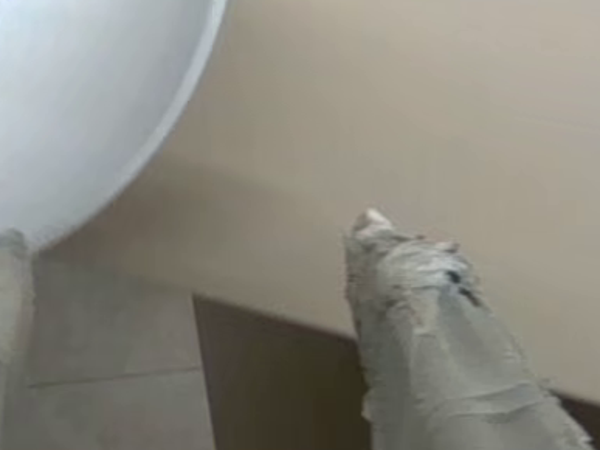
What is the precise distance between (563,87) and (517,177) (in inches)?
0.82

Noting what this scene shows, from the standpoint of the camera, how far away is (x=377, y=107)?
21.6 centimetres

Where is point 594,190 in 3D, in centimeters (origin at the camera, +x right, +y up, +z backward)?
(6.3, 0.7, -23.5)

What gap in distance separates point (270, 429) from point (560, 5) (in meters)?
0.549

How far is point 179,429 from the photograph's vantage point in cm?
131.2

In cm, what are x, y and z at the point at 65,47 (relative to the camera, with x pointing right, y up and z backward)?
(-4.0, 3.0, -16.9)

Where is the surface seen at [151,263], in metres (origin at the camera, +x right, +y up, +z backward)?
(-0.033, -0.009, -0.221)

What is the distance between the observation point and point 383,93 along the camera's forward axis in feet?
0.706

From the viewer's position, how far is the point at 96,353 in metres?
1.244

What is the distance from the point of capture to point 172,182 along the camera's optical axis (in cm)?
21.4

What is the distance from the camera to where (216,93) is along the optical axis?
0.208m

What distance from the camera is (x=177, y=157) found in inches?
8.36

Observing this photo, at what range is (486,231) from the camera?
235 millimetres

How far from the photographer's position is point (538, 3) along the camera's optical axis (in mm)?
213
